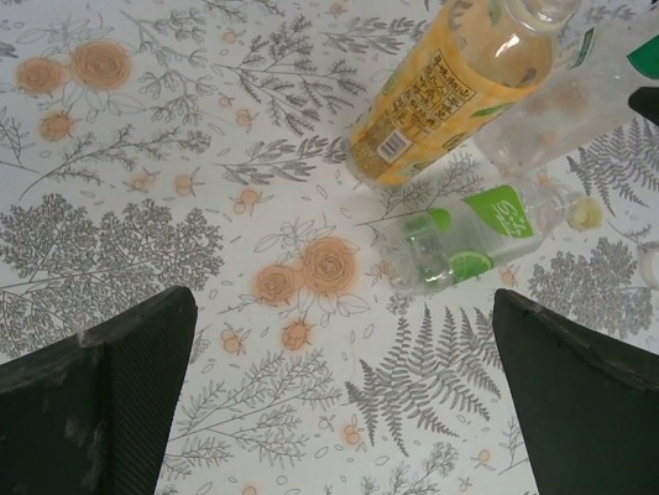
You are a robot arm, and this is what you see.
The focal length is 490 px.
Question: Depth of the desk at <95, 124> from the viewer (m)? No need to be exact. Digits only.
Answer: 0.34

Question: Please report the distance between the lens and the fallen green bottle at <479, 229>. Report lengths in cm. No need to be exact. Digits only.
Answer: 34

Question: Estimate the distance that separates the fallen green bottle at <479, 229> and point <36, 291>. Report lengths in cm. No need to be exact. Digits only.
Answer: 30

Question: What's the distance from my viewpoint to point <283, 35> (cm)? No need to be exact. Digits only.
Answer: 39

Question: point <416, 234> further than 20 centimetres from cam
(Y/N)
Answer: Y.

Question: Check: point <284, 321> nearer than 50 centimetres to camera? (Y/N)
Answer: Y.

